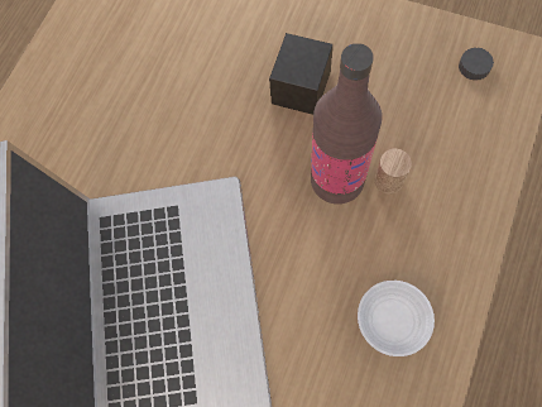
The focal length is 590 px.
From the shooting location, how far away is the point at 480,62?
863 mm

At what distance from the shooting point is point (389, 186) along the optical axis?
791mm

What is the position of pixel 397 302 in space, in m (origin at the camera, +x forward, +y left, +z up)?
(0.763, -0.163, -0.128)

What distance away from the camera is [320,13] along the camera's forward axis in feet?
3.036

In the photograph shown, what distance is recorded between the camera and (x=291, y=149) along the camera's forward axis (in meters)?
0.848

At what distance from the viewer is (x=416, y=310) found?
75.3cm

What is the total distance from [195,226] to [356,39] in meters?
0.385

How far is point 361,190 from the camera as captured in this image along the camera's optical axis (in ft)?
2.685

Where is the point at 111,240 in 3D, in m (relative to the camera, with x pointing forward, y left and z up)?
(0.800, 0.218, -0.051)

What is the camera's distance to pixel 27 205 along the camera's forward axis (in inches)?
25.75

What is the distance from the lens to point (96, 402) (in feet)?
2.388

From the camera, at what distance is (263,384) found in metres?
0.728

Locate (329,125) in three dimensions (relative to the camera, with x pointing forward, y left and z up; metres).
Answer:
(0.631, -0.063, 0.084)
